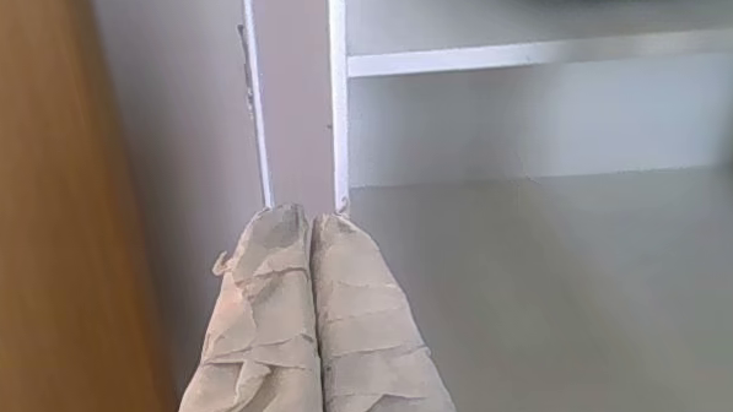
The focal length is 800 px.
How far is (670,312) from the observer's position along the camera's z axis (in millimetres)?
1019

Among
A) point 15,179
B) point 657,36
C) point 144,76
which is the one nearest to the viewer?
point 15,179

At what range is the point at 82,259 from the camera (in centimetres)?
36.7

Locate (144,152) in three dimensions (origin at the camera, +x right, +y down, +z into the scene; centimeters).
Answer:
(-14.2, -3.4, 49.7)

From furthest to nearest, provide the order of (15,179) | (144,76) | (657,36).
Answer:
(657,36) > (144,76) > (15,179)

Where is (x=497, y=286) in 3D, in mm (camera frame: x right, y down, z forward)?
(161, 104, 1051)

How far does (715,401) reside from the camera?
0.92m

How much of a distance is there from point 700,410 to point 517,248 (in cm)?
30.3

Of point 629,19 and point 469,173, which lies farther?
point 469,173

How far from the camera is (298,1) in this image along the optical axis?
0.47m

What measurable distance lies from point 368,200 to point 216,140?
67.8 cm

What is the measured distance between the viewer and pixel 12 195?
34.1cm

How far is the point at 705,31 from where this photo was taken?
64.6cm

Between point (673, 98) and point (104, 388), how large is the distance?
969 mm

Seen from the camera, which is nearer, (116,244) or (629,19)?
(116,244)

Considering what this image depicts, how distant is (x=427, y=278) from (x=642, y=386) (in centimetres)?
28.1

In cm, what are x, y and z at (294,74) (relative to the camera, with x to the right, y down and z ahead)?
(-4.5, -7.9, 49.0)

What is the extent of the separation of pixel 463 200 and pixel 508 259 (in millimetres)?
132

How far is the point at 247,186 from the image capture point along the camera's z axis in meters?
0.52

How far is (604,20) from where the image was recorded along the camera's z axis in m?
0.66

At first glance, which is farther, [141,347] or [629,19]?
[629,19]

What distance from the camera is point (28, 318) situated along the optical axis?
0.38 m

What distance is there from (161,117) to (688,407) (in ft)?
2.26
